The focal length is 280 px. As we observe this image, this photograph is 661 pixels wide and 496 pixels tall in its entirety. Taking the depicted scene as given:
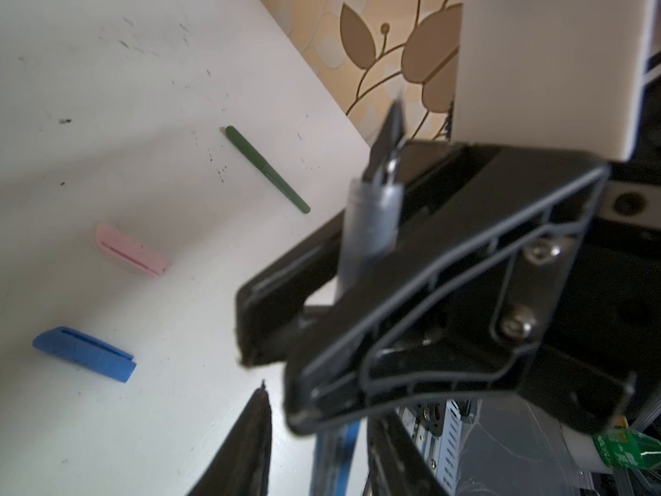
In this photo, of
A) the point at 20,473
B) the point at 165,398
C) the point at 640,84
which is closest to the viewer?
the point at 640,84

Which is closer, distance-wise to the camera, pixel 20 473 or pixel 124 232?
pixel 20 473

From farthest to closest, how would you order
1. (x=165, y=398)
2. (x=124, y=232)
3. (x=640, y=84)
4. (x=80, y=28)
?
(x=80, y=28)
(x=124, y=232)
(x=165, y=398)
(x=640, y=84)

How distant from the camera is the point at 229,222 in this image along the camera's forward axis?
0.292 meters

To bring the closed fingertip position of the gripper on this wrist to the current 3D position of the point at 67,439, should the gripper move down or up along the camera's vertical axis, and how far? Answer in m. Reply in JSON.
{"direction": "down", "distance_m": 0.059}

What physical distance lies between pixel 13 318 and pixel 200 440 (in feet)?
0.472

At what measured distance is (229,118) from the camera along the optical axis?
1.151ft

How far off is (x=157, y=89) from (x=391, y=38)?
42.7 centimetres

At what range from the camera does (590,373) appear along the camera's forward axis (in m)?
0.075

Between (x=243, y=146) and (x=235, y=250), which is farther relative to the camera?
(x=243, y=146)

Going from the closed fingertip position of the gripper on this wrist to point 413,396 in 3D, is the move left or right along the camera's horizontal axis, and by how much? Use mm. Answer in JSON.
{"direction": "right", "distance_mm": 23}

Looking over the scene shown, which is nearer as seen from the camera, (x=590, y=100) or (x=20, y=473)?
(x=590, y=100)

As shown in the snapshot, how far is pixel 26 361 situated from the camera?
165 mm

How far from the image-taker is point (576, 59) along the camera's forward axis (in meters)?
0.074

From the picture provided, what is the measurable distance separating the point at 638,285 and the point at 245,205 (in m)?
0.304

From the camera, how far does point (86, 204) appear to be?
216 millimetres

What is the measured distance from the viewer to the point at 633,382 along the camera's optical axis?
2.87 inches

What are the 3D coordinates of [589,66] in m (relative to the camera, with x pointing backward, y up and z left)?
(-0.074, 0.044, -0.067)

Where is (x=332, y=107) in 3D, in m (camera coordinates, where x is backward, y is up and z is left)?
(-0.531, 0.251, -0.003)

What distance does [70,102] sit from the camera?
0.237m

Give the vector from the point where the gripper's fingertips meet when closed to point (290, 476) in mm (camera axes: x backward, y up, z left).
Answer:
(-144, -134, 31)

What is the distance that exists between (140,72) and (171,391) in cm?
30.7

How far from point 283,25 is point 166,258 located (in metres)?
0.574

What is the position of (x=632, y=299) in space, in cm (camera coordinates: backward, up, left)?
(-7.2, -1.2, -7.5)

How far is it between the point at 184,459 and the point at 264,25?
1.942 feet

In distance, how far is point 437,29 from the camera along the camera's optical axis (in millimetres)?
485

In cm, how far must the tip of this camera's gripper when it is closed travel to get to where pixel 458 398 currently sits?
4.6
